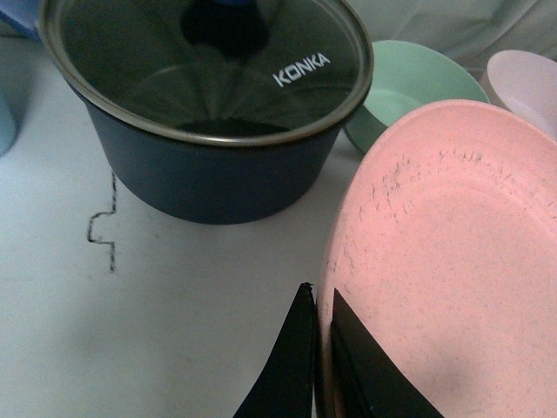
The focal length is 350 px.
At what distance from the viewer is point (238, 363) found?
0.187 meters

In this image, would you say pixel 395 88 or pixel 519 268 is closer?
pixel 519 268

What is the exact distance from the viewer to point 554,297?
6.14 inches

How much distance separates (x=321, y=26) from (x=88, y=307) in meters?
0.208

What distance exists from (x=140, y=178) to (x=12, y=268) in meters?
0.086

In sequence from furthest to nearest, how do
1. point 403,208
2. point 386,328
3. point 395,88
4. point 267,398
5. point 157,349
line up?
point 395,88 > point 157,349 > point 403,208 > point 386,328 > point 267,398

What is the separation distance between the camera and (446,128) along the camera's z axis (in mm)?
155

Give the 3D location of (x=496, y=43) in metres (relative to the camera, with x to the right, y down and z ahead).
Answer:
(0.212, -0.166, 0.335)

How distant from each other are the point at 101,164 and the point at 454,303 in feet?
0.739

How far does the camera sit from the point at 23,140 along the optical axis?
0.232 metres

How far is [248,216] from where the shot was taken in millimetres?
222

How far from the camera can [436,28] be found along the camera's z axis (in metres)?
0.321

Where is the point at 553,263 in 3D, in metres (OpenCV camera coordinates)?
(0.132, 0.024, 0.165)

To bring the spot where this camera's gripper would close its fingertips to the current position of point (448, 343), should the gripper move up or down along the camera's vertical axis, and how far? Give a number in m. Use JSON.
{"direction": "down", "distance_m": 0.027}

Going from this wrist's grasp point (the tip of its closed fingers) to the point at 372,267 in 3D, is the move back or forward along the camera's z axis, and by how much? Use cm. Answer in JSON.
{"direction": "forward", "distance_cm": 2.6}

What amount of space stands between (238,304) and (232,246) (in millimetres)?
37

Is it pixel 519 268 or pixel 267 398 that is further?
pixel 519 268

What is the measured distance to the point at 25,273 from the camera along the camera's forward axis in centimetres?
19.1

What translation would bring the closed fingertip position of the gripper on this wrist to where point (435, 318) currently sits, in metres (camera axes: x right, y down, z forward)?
(0.050, 0.018, 0.028)

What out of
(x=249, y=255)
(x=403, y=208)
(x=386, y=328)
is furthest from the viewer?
(x=249, y=255)

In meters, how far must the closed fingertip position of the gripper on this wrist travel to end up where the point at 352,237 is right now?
0.033

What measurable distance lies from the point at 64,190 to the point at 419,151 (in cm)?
21.1

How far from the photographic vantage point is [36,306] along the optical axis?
7.21 inches

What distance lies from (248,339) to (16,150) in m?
0.196

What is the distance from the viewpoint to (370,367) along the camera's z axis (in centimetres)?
6.8

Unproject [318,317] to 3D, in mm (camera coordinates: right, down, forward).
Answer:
(10, 25, 84)

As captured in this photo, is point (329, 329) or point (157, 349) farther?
point (157, 349)
